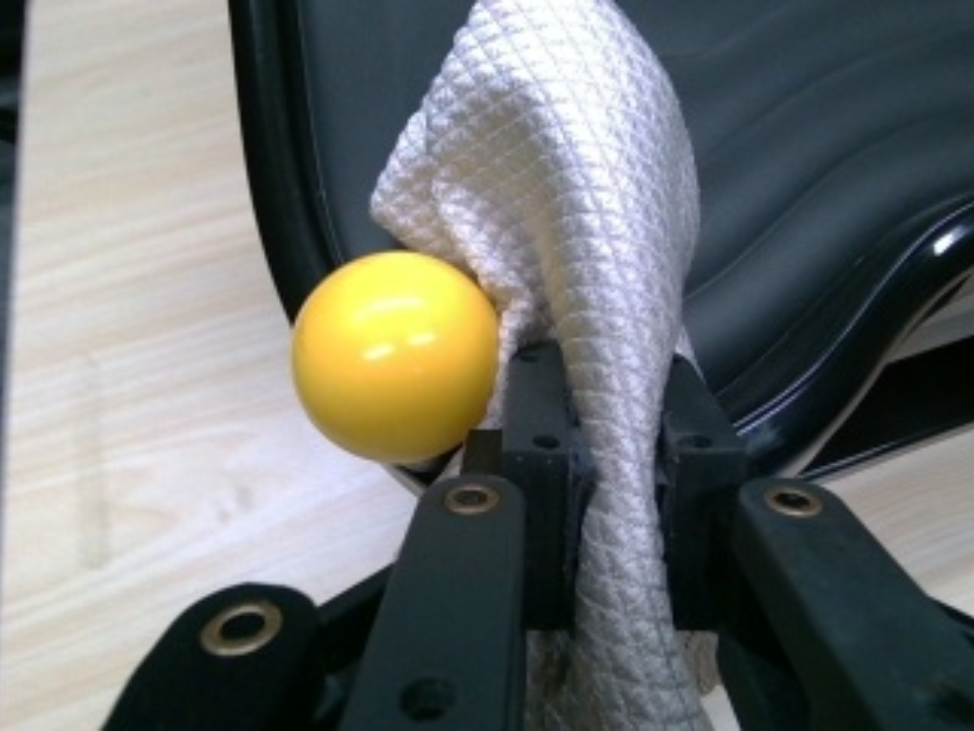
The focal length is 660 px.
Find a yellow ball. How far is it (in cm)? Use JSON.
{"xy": [397, 354], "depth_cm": 10.3}
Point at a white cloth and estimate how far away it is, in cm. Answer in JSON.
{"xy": [564, 196], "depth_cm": 8.8}
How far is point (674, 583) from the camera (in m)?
0.082
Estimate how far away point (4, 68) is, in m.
1.274
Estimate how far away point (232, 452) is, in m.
0.238
